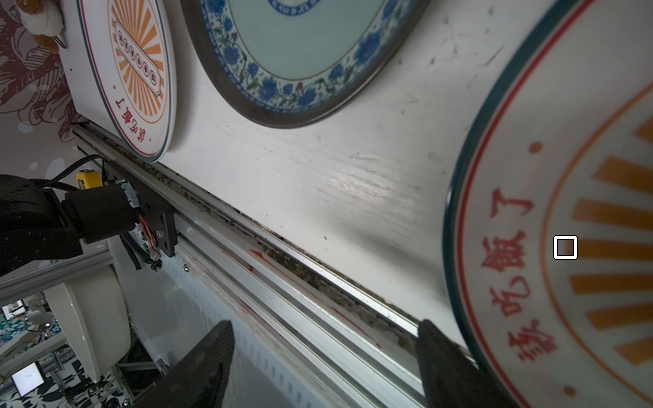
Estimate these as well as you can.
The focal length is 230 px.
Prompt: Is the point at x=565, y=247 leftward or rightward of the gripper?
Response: right

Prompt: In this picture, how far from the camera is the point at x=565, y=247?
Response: 7.6cm

